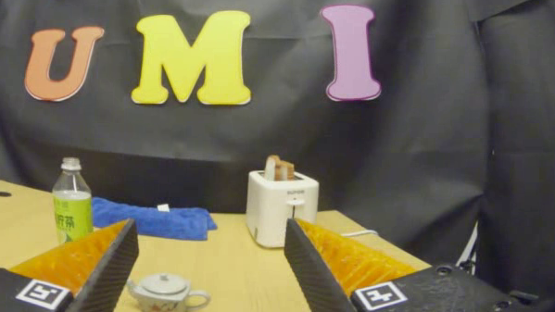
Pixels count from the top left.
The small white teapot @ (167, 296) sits 29.0 cm from the camera.
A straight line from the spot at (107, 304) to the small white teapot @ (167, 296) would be 23.8 cm long.
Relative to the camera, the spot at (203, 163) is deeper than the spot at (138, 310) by 47.5 cm.
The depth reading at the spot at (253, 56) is 78.3 cm.
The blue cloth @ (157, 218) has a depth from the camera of 69.4 cm.
